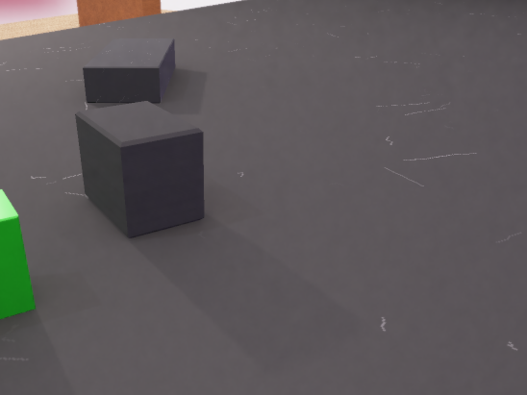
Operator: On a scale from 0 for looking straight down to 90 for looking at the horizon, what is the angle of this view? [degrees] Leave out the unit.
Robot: 66
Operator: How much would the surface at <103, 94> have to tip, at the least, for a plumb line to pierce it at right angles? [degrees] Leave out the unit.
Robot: 90
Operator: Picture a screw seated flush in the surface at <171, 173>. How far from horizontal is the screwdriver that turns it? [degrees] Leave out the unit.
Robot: 0
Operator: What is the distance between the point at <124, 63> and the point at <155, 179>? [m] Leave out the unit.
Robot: 0.224
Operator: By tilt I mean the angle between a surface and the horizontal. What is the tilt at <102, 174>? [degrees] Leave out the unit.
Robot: 90
